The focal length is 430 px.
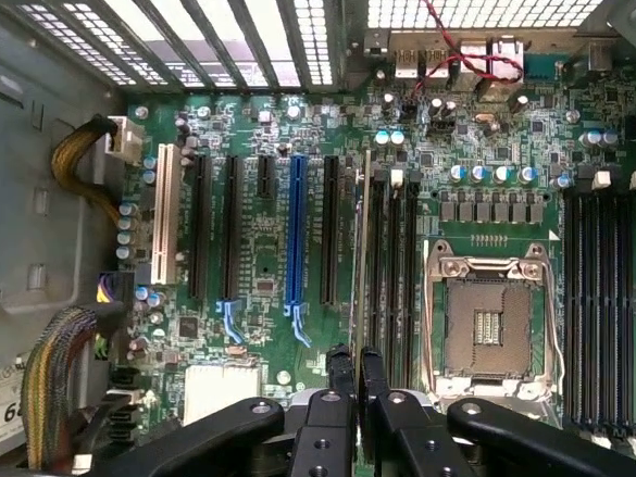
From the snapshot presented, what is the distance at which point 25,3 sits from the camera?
18.5 cm

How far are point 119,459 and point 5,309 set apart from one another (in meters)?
0.16

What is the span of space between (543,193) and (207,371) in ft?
0.75

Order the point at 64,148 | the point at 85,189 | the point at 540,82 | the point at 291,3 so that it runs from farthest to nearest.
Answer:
the point at 540,82 > the point at 85,189 > the point at 64,148 > the point at 291,3

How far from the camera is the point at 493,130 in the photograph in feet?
0.82

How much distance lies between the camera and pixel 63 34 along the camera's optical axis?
20.9cm

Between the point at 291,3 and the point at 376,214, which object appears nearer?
the point at 291,3

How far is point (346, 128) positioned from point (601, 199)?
0.16m

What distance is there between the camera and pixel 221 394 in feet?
0.83

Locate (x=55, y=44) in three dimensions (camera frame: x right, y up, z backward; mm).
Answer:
(-133, 99, -217)

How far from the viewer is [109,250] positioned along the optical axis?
0.27m

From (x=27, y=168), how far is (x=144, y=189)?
71 millimetres

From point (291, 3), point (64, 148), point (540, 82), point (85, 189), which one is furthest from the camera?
point (540, 82)

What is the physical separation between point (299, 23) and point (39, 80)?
13.3cm

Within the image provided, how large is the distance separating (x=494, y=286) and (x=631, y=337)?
8.1 cm

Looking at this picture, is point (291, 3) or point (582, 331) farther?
point (582, 331)

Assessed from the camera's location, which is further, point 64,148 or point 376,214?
point 376,214

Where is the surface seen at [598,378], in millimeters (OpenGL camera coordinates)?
(163, -82, -244)

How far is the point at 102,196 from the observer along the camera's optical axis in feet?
0.84

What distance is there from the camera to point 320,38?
0.671 feet

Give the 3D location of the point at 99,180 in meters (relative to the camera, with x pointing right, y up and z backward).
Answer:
(-0.136, 0.036, -0.265)

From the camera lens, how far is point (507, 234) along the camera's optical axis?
0.26 m

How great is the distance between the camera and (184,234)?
0.889 feet
